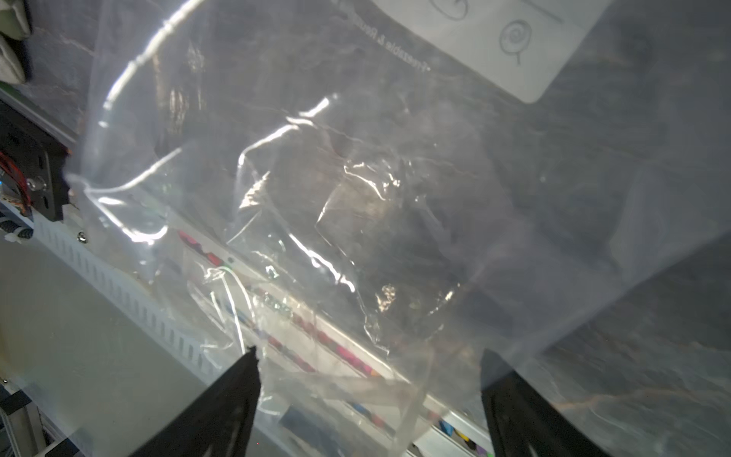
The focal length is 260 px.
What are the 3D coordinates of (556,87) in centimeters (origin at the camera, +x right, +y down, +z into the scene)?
(6.2, -4.1, 8.6)

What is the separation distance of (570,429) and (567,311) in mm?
54

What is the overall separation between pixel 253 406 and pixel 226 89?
13.6cm

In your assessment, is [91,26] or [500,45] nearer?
[500,45]

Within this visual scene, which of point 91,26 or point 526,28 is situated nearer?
point 526,28

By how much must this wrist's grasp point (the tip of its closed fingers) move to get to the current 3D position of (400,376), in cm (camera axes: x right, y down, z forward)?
(1.8, 3.1, 4.9)

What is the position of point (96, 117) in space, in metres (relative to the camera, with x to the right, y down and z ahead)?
(-0.188, -0.066, 0.176)

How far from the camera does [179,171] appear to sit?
162mm

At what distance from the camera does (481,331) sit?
0.12 meters

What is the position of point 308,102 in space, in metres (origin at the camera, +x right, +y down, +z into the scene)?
(-0.028, -0.051, 0.118)

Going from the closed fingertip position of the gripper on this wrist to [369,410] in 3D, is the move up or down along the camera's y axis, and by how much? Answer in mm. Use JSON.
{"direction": "down", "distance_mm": 60}

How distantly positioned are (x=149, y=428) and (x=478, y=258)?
39.3cm

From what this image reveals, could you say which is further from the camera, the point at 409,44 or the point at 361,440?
the point at 361,440

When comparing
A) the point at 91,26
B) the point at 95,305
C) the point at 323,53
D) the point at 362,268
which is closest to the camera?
the point at 323,53

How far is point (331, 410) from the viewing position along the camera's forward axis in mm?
171

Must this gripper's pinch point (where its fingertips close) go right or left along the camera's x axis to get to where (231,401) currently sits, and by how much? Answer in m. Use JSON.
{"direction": "left", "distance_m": 0.040}

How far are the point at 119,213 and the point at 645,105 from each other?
0.30 meters

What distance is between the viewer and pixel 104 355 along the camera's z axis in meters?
0.28

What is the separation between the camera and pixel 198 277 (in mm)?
184

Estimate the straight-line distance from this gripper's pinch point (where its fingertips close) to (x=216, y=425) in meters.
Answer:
0.05

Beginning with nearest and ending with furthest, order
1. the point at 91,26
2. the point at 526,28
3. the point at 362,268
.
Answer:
the point at 526,28, the point at 362,268, the point at 91,26

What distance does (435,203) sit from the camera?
0.11m

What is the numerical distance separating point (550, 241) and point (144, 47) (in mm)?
224

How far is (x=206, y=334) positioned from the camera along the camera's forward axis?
19.9 cm

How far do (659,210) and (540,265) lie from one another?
0.126 feet

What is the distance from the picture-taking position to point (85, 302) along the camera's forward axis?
258 millimetres

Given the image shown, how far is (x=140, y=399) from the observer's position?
0.896 ft
